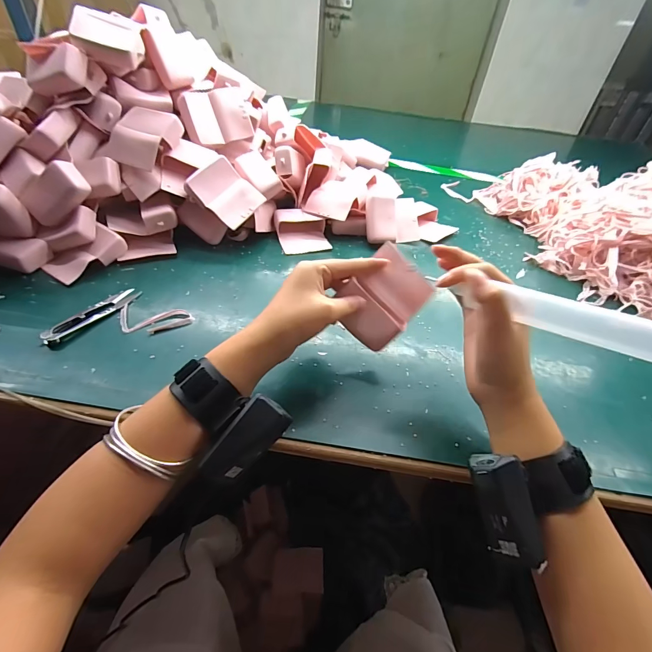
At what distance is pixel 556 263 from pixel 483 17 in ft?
4.822

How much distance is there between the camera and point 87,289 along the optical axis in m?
0.416

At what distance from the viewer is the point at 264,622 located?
56.4cm

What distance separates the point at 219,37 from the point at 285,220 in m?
1.403

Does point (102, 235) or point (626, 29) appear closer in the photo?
point (102, 235)

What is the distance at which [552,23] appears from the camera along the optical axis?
134.6 centimetres

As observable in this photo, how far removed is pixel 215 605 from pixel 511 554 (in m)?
0.378

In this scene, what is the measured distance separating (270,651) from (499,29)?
1977 millimetres

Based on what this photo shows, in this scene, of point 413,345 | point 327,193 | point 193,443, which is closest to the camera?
point 193,443

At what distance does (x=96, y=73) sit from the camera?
0.441 m

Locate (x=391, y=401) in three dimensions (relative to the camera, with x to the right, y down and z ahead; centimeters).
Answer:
(6.2, 7.2, 34.2)

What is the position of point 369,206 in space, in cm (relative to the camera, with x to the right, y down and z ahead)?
(6.3, -17.5, 52.7)

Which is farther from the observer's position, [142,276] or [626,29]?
[626,29]

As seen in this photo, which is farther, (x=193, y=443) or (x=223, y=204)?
(x=223, y=204)

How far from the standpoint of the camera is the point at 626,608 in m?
0.214

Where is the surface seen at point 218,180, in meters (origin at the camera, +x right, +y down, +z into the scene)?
(-0.143, -0.193, 0.478)

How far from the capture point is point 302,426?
1.028 feet

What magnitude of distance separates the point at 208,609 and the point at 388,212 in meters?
0.563

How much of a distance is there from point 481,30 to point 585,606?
1911mm

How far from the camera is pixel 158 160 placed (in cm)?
47.0

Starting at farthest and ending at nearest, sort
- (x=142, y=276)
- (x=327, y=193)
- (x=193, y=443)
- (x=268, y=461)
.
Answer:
(x=268, y=461), (x=327, y=193), (x=142, y=276), (x=193, y=443)

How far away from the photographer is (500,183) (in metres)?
0.683

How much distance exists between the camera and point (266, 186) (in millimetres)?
498
